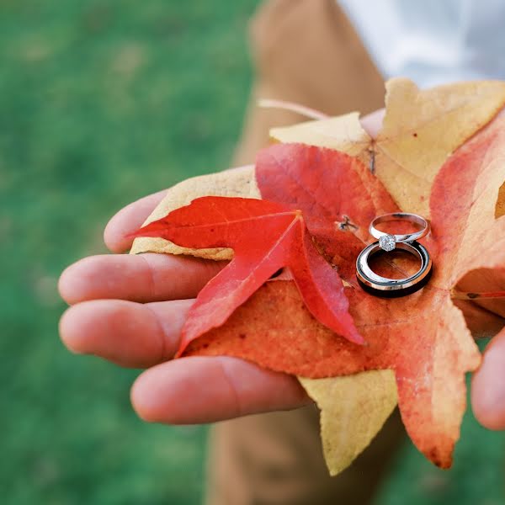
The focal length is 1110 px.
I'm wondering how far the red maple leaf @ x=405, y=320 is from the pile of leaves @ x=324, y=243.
3.7 cm
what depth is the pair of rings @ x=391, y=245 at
32.7 cm
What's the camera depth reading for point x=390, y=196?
34.7 cm
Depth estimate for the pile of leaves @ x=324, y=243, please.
33.0 cm
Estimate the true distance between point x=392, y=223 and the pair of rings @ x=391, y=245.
1.9 cm
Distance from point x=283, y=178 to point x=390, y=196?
3.5 cm
